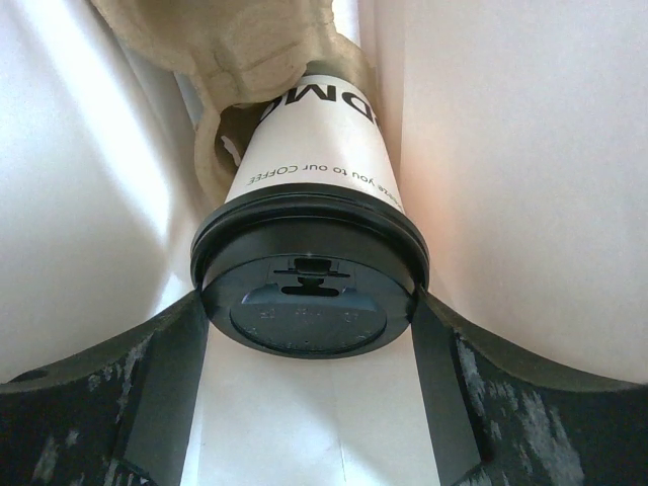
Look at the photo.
- Please compare the surface at (401, 228) and the surface at (73, 398) and say which is nearer to the camera.
- the surface at (73, 398)
- i need the depth for the surface at (86, 462)
In centimeters, please.
- 7.0 cm
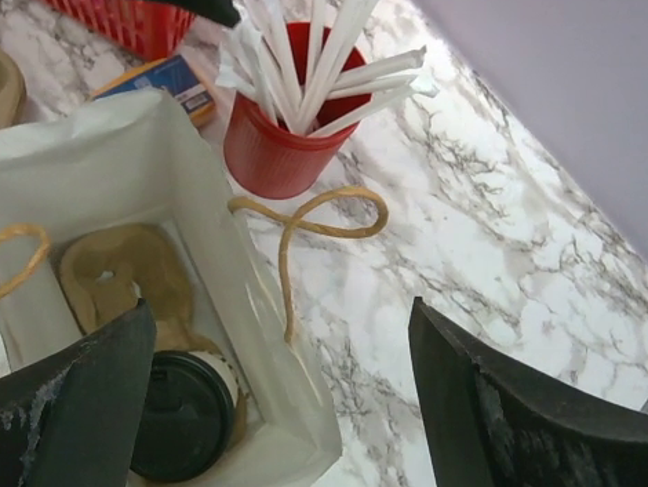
- Please compare the surface at (272, 170) and the surface at (110, 436) and say which is nearer to the camera.
- the surface at (110, 436)
- i need the depth for the surface at (395, 335)
In centimeters, please.
- 56.5 cm
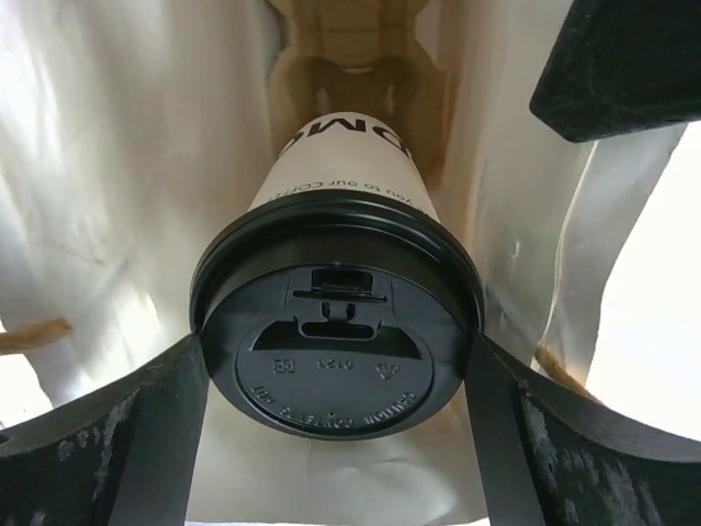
- Please compare the surface at (552, 450) and the surface at (172, 395) and say which is nearer to the camera.
- the surface at (552, 450)
- i need the depth for the surface at (88, 383)
In centimeters, please.
- 12.9 cm
